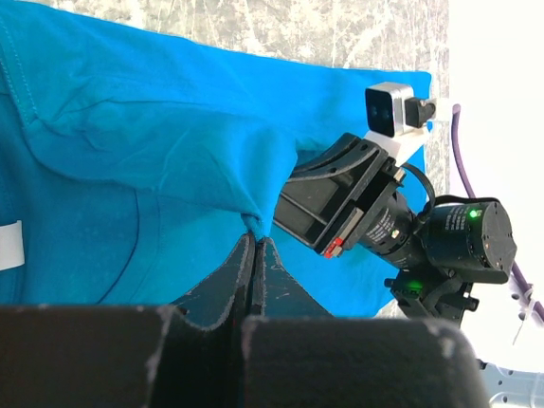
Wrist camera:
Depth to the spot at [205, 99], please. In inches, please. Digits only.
11.4
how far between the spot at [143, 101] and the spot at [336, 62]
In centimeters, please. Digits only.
26.3
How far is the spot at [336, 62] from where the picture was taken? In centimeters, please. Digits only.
43.2
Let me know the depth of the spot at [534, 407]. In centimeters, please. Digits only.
42.4
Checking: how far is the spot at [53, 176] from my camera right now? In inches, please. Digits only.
8.7
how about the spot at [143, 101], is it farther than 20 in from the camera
nope
